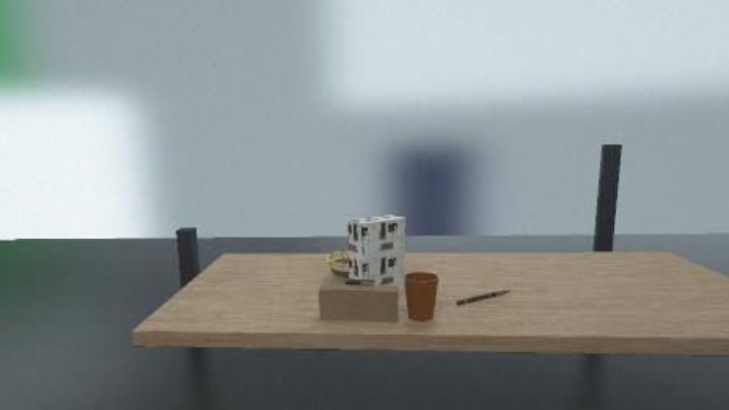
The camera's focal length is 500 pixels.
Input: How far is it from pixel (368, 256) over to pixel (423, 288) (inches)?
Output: 6.1 in
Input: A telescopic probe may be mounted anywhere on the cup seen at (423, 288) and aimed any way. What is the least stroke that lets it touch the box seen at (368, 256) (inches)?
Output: 4.0 in
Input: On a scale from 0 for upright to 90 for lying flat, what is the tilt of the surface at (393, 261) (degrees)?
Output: 0 deg
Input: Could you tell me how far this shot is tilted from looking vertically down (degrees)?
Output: 81 deg
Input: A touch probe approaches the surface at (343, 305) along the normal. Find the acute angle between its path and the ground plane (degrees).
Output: 0 deg
